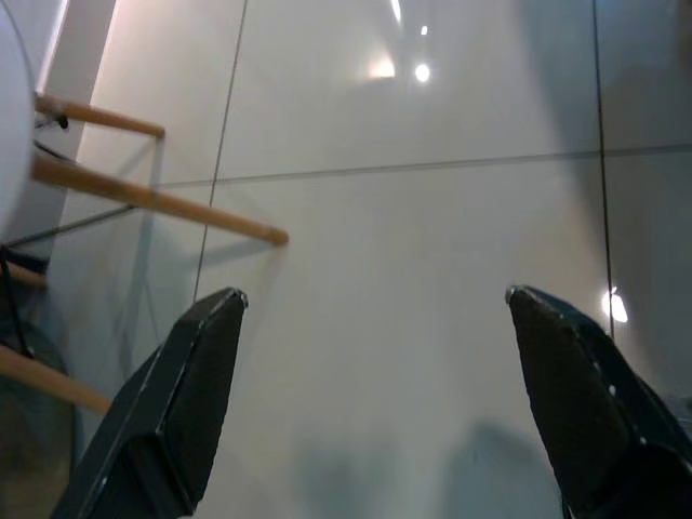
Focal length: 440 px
- range to the spot at pixel <496, 106>: 616 mm
- z offset the spot at pixel <478, 443> from the spot at pixel <577, 314>: 420 mm
- foreground pick, the spot at pixel <120, 411> vs the spot at pixel <563, 249>: the spot at pixel <120, 411>
- the spot at pixel <145, 143> z distance from camera: 857 mm
- 3D dist the spot at pixel <577, 314> to the spot at pixel <563, 249>: 491 mm
- the spot at pixel <330, 175> distance from viewpoint: 691 mm
